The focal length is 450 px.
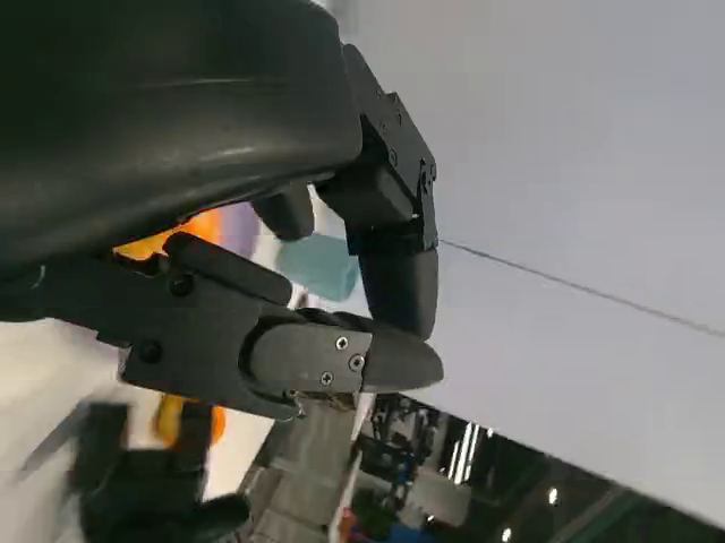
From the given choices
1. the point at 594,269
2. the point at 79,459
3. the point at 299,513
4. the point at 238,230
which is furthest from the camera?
the point at 299,513

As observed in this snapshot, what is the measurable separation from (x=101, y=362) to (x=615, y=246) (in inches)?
22.06

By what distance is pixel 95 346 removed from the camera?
320 millimetres

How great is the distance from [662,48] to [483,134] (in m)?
0.19

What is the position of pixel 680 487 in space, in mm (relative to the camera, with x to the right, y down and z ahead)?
(482, 333, 682)

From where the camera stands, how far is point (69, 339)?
11.57 inches

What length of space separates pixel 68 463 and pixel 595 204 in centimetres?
57.8

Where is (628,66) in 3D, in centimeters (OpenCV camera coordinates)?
(26.1, -20.9, 44.3)

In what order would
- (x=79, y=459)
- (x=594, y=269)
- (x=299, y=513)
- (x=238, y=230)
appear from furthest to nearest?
(x=299, y=513) → (x=594, y=269) → (x=238, y=230) → (x=79, y=459)

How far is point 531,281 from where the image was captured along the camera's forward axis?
62.1 cm

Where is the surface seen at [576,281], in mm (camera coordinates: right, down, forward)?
(277, 11, 595)

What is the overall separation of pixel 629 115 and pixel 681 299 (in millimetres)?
245

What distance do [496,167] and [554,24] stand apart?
0.544 feet

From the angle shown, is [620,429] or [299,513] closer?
[620,429]

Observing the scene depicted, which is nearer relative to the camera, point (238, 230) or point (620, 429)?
point (238, 230)

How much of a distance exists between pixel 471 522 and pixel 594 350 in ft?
10.98

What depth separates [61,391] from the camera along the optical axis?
0.30 metres

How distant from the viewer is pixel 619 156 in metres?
0.49

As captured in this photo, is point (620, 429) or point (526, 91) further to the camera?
point (620, 429)

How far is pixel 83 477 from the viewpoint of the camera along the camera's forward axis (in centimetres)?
33.9

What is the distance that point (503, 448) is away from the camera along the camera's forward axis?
3.48 metres

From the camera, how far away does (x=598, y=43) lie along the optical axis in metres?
0.44

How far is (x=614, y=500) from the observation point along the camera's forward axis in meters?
2.75
